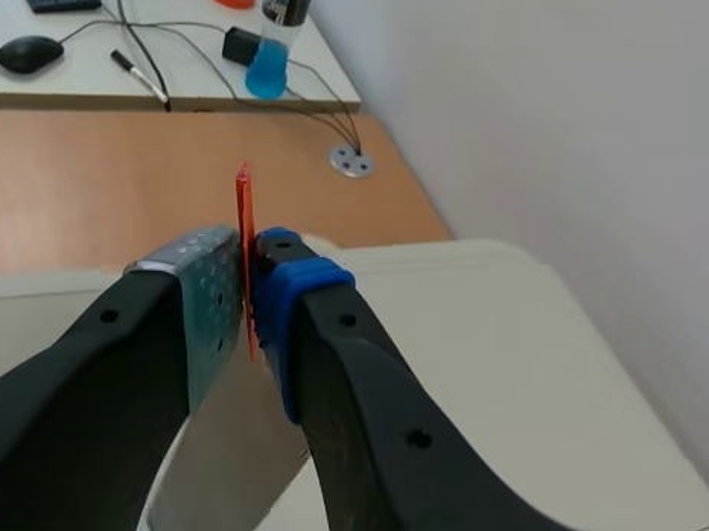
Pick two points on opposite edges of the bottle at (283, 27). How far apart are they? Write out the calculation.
Actual size ~ 5.6 cm
Opposite edges: (263, 22), (299, 31)
Size in pixels = sqrt((299 - 263)**2 + (31 - 22)**2) = 37 px
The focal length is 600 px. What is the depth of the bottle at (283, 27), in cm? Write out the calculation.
Depth = focal length * actual size / size in pixels = 600 * 5.6 / 37 = 90.8 cm
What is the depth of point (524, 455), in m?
0.416
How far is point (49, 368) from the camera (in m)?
0.075
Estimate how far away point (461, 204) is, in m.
0.876
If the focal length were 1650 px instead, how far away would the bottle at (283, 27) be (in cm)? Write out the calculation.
Depth = focal length * actual size / size in pixels = 1650 * 5.6 / 37 = 249.7 cm
